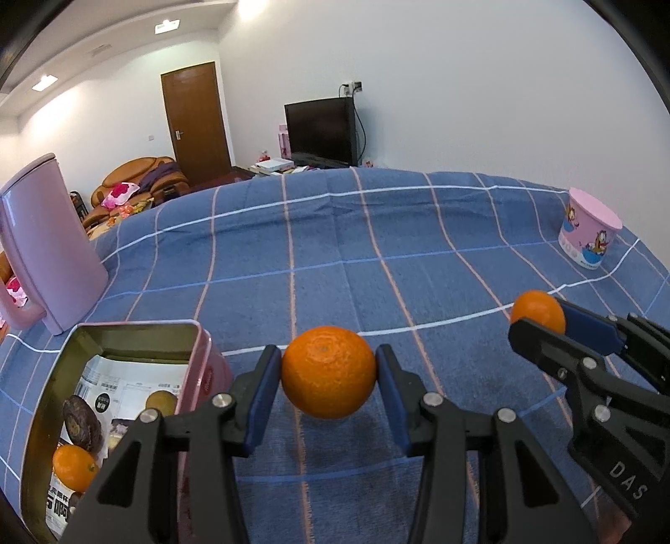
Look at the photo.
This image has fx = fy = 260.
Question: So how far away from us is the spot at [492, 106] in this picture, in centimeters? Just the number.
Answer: 68.4

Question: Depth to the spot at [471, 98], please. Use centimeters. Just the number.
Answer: 74.3

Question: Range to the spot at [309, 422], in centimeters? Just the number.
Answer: 13.2

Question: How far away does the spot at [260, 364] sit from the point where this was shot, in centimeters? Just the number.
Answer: 10.0

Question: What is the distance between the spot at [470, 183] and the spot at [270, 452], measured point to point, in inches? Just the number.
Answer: 14.1

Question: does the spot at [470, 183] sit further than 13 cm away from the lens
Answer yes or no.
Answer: Yes.

